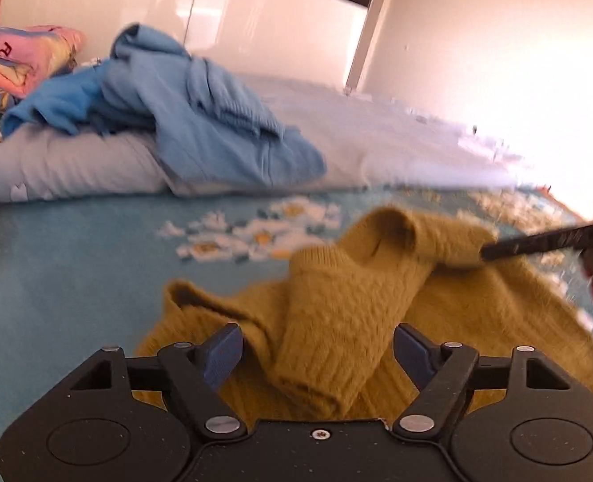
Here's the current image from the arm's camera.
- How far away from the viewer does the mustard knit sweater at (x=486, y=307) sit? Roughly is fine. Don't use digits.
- One foot
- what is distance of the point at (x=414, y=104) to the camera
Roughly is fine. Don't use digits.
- Nine feet
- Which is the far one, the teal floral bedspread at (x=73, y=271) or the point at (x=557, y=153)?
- The point at (x=557, y=153)
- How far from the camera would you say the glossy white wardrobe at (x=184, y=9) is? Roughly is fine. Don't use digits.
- Four feet
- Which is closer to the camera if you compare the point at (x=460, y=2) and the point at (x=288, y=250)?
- The point at (x=288, y=250)
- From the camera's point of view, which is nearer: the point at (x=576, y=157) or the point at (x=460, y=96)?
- The point at (x=576, y=157)
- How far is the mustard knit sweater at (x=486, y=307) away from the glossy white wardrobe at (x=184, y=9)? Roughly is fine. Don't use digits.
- Six feet
